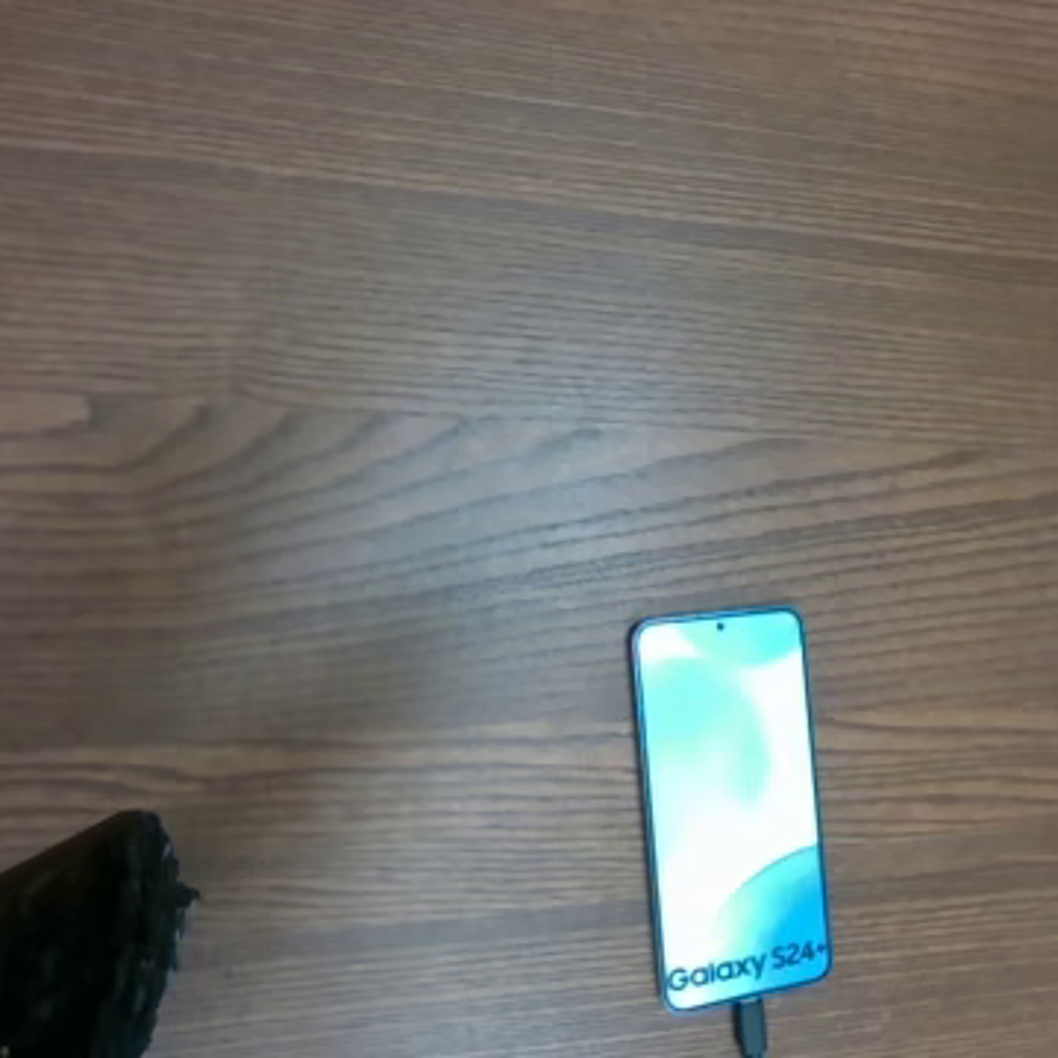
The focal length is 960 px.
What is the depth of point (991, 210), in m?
0.463
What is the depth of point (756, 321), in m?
0.419
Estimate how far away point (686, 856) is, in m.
0.387
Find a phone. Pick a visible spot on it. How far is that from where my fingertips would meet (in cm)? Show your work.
Where the fingertips would meet: pixel (638, 868), depth ≈ 9.5 cm
Phone: pixel (721, 665), depth ≈ 39.6 cm
Forward = object depth - fingertip depth = 39.6 - 9.5 = 30.1 cm
Right of the fingertips ≈ 3.1 cm
Down from the fingertips ≈ 2.2 cm
Distance = √(forward² + right² + down²) = √(30.1² + 3.1² + 2.2²) = 30.3 cm
